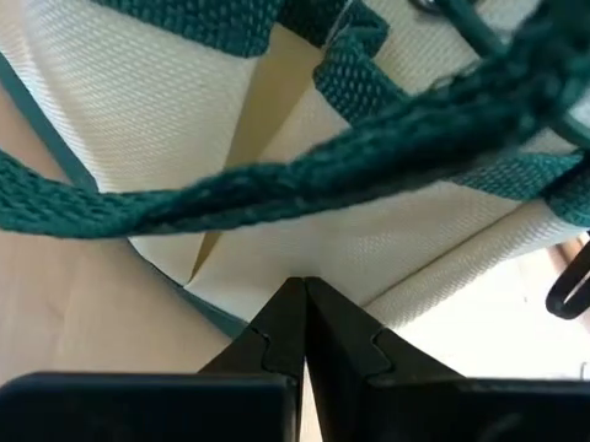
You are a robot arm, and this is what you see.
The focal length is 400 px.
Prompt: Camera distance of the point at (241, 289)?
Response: 11.1 centimeters

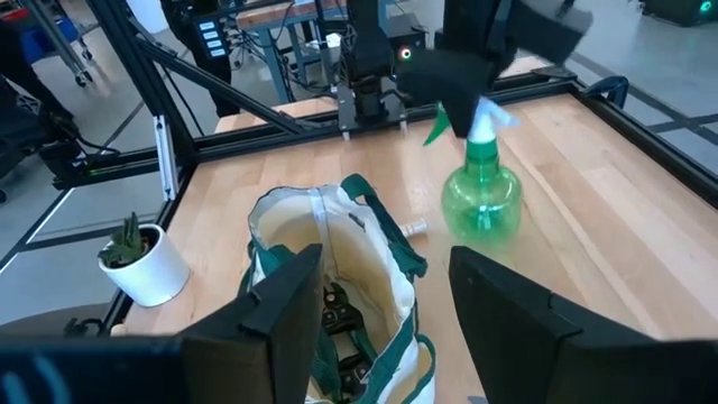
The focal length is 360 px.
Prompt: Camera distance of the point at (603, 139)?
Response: 53.6 centimeters

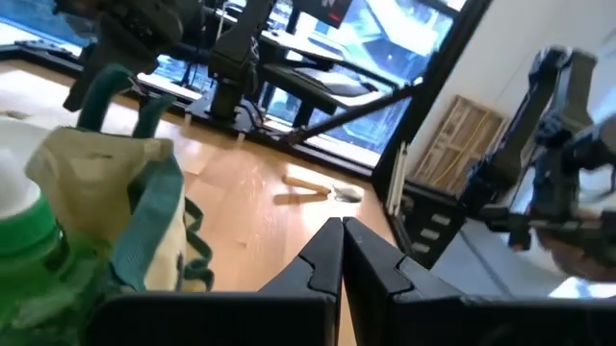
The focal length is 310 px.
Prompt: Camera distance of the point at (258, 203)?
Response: 46.2 centimeters

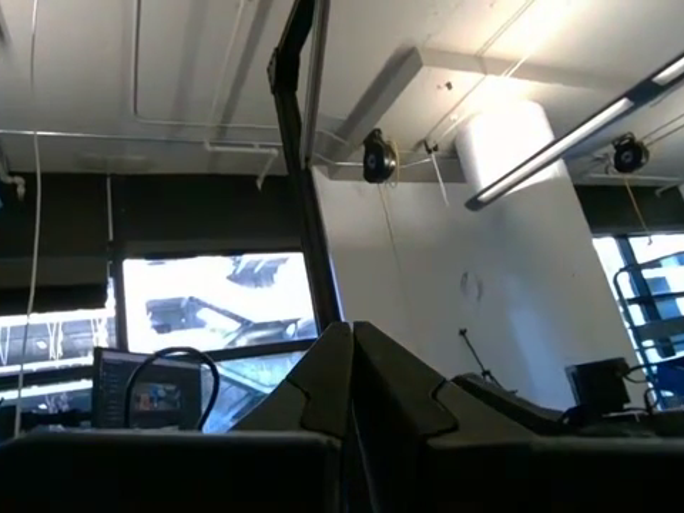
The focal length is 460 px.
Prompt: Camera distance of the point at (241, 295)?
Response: 362.3 centimeters

